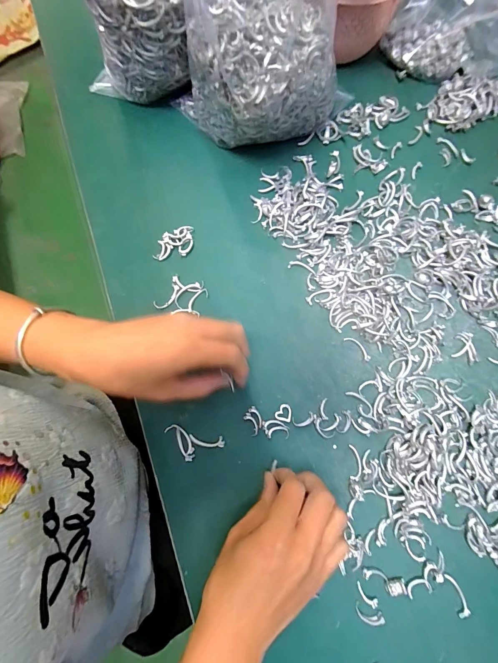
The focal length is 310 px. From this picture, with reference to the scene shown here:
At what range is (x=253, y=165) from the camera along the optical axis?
0.350m

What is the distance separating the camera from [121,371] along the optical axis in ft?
0.701

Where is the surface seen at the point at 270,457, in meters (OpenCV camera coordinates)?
(0.019, 0.112, 0.277)

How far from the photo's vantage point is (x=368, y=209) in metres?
0.333

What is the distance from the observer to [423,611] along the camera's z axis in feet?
0.806

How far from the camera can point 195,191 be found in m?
0.342

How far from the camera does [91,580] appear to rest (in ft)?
0.754

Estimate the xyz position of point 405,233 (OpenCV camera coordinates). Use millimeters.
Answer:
(164, -103, 327)

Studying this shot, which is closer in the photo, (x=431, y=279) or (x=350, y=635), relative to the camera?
(x=350, y=635)

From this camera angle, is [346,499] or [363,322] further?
[363,322]

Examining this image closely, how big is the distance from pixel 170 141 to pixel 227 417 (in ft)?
1.034

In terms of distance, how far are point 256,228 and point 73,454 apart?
0.267 m

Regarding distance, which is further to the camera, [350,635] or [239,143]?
[239,143]

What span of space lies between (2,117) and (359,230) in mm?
1584

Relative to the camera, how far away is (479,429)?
0.905 ft

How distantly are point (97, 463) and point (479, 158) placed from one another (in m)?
0.499

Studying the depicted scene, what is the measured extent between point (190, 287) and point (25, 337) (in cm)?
14.4

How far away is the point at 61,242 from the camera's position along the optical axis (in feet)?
3.589

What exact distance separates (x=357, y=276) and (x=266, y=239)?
0.333 feet

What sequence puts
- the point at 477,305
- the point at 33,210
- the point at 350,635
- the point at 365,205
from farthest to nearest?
the point at 33,210
the point at 365,205
the point at 477,305
the point at 350,635

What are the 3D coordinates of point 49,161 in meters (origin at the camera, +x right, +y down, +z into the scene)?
(-0.747, -0.636, 1.162)

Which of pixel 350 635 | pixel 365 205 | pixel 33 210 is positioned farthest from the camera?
pixel 33 210

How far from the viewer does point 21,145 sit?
1202 mm
